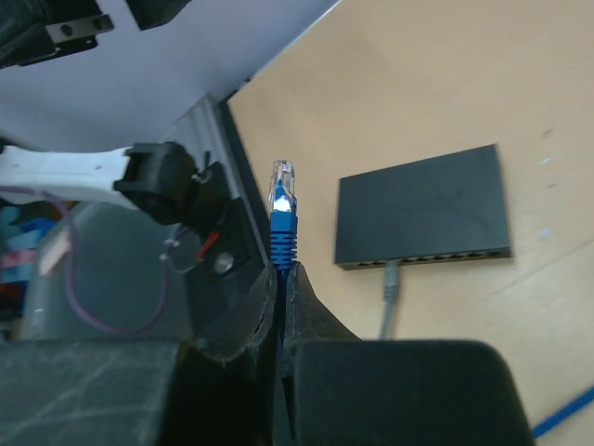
Query: Guess how far the spot at pixel [227, 101] is from the lens.
Result: 65.0 cm
Query: How far would I have to move to get from the spot at pixel [555, 195] to the spot at pixel [70, 91] in a straight line?
Result: 72.8 cm
Query: For this image, is the spot at pixel [143, 65] less than 40 cm away from the camera? Return a boolean.
Result: False
Query: depth from camera for the spot at pixel [574, 302]
Result: 27.2 cm
Query: What's the depth to the spot at pixel [555, 195]?
Result: 30.7 cm
Query: Say how far the spot at pixel [512, 229] is from the spot at pixel [143, 65].
Result: 62.4 cm
Query: From this vantage point, how far off is the spot at pixel [70, 91]?
Result: 63.3 cm
Query: Depth-wise, which is further back, the spot at pixel [512, 229] or the spot at pixel [483, 78]?
Result: The spot at pixel [483, 78]
